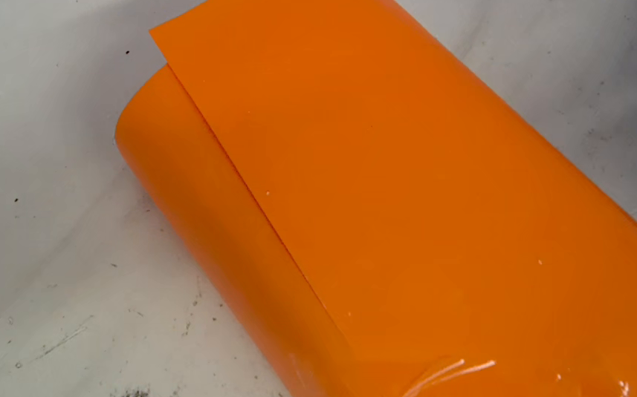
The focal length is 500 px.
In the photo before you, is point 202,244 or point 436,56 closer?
point 202,244

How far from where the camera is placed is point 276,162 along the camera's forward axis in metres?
0.209

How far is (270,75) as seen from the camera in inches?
8.77

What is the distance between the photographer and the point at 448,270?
21.1 centimetres

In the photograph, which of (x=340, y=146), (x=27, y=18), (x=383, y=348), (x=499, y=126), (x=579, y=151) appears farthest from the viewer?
(x=579, y=151)

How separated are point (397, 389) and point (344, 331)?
0.024 m

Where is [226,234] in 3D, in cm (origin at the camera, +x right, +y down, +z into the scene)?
(-3.8, 1.4, 20.3)

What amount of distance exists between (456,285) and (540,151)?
0.069 meters

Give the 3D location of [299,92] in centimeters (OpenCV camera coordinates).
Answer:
(-1.0, -4.3, 22.3)

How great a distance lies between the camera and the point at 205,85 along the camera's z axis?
8.40 inches

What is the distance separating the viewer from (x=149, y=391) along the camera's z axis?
0.801ft

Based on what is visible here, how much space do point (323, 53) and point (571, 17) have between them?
21.3 cm

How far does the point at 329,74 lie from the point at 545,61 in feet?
0.608

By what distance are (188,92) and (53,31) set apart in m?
0.152

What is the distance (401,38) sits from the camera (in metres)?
0.249

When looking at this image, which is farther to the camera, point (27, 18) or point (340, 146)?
point (27, 18)

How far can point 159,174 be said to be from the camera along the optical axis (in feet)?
0.689

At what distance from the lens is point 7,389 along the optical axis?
226mm

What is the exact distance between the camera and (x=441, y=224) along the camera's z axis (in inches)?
8.54

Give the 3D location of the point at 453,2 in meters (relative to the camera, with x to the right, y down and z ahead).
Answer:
(0.082, -0.121, 0.363)

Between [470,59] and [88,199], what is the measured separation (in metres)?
0.248

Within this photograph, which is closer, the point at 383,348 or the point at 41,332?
the point at 383,348

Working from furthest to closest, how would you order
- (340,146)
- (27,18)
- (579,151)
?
(579,151), (27,18), (340,146)
